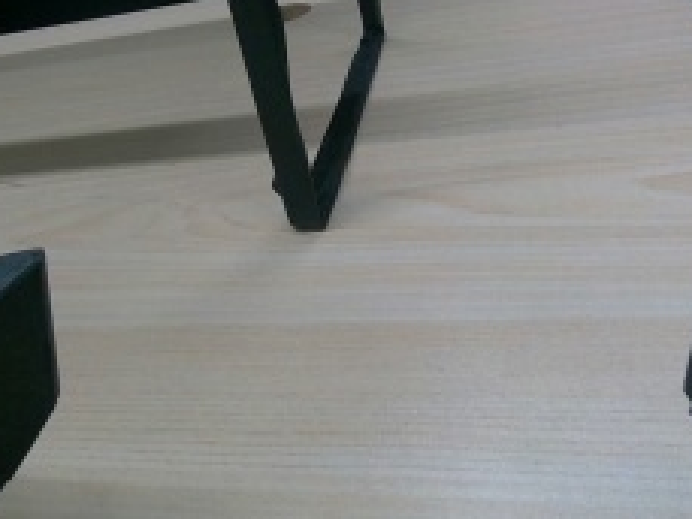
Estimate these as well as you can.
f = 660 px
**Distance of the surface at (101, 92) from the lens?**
41.0 centimetres.

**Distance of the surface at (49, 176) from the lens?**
31.8 centimetres.

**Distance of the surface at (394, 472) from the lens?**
15.3 centimetres.

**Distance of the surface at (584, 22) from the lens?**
34.9 centimetres.

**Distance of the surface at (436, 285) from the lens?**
20.3 centimetres.

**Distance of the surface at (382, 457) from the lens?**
15.7 centimetres.

